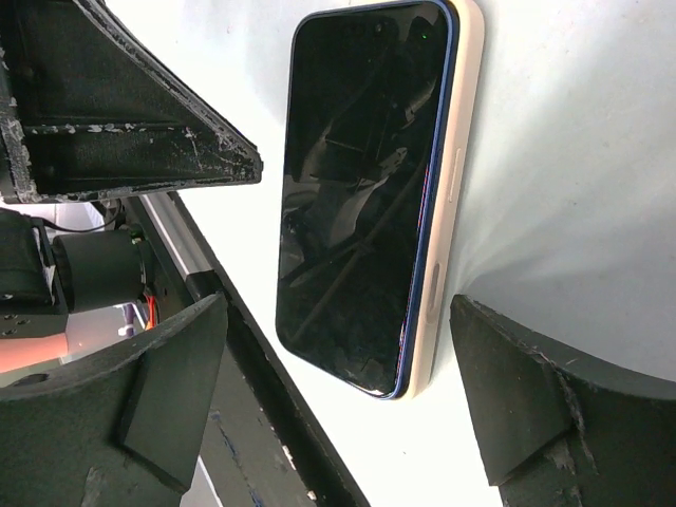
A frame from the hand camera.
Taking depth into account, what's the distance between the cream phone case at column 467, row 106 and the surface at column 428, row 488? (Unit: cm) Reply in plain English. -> The vector from the cream phone case at column 467, row 106 to the surface at column 428, row 488 has a length of 15.3 centimeters.
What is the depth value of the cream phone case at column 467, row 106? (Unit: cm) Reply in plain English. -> Relative to the camera, the cream phone case at column 467, row 106 sits at a depth of 13.3 centimeters.
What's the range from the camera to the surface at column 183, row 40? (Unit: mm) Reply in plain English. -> The camera sees the surface at column 183, row 40 at a depth of 271 millimeters.
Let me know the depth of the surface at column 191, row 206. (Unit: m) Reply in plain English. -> Seen from the camera, the surface at column 191, row 206 lies at a depth of 0.295 meters.
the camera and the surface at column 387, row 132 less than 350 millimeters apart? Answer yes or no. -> Yes
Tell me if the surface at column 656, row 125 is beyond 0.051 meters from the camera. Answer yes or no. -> Yes
